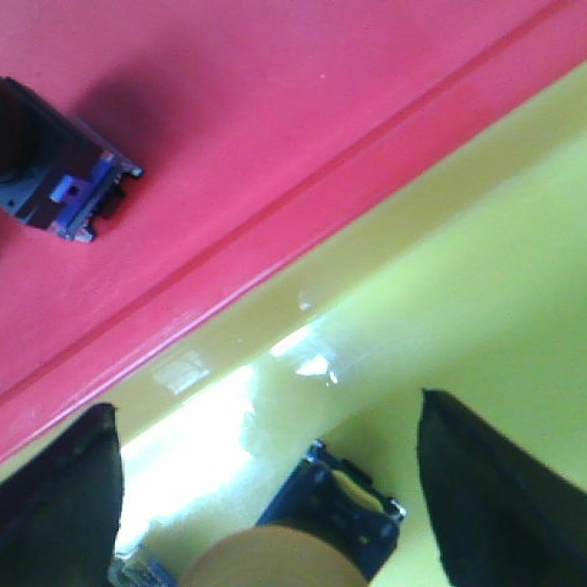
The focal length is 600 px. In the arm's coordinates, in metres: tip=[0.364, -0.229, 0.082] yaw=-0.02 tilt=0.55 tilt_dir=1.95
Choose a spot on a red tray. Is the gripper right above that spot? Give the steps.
Red tray: at (272, 119)
Spot straight below the gripper: (329, 415)
Offset right in the picture ≈ -0.014 m
Offset up in the picture ≈ 0.093 m
Picture right, in the arm's axes = (cos(yaw), sin(yaw)) = (cos(-0.02), sin(-0.02)) = (1.000, -0.020)
Picture up, in the arm's axes = (-sin(yaw), cos(yaw)) = (0.020, 1.000)
Move = offset right * picture right + offset up * picture up = -0.014 * (1.000, -0.020) + 0.093 * (0.020, 1.000) = (-0.012, 0.093) m
Goal = tip + move = (0.364, -0.229) + (-0.012, 0.093) = (0.352, -0.136) m
Length of the move = sqrt((-0.012)^2 + 0.093^2) = 0.094 m
Lined up (within 0.02 m)? 0.094 >= 0.02, so no
